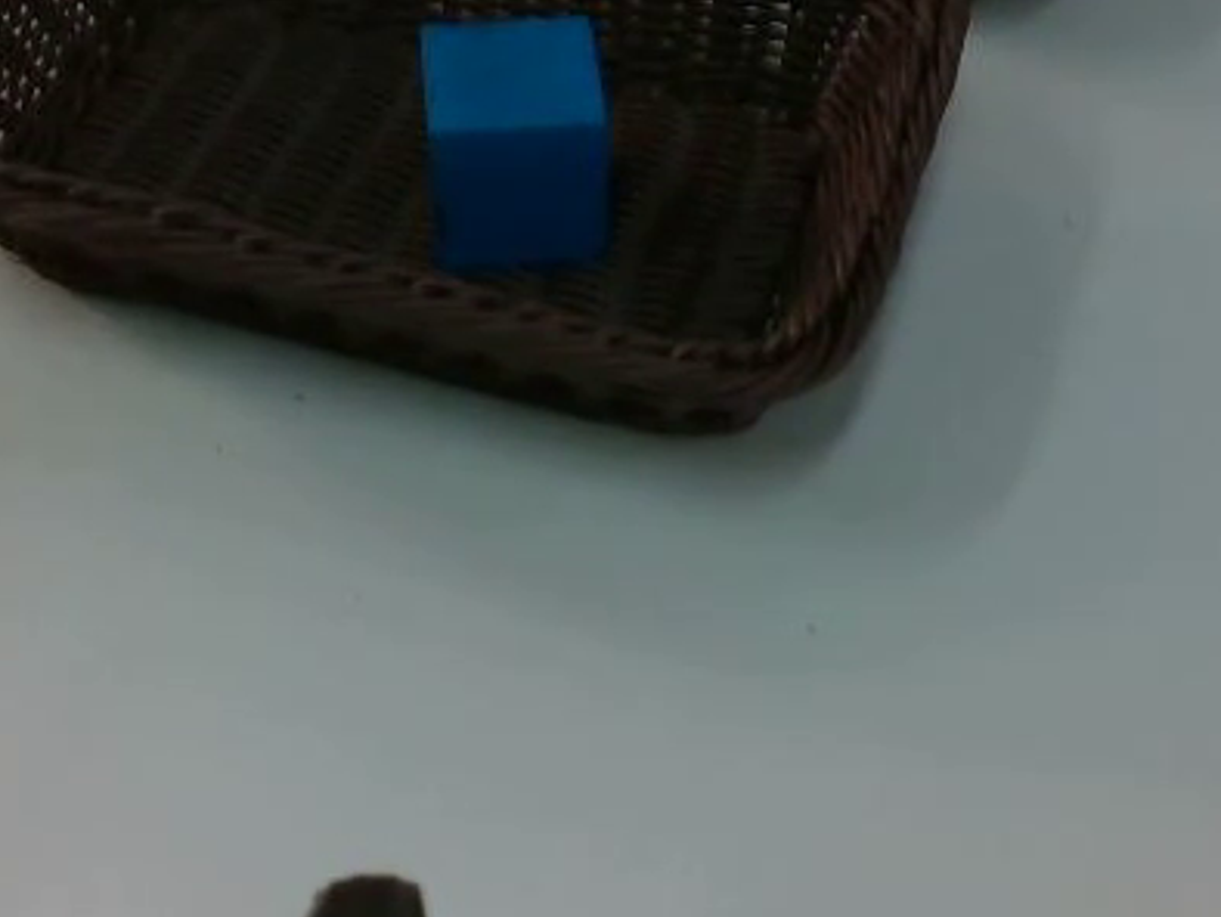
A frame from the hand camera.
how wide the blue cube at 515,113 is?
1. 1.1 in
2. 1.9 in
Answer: 2
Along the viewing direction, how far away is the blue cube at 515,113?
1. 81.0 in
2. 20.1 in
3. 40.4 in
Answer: 2
